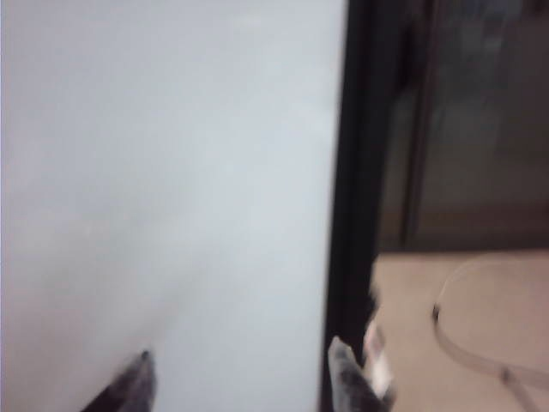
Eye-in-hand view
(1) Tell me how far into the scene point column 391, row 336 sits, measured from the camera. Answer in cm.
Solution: 160.4 centimetres
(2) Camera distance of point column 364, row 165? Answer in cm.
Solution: 28.5 centimetres
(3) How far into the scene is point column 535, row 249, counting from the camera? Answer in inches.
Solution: 89.0 inches
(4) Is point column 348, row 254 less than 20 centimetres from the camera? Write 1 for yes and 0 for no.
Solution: 0
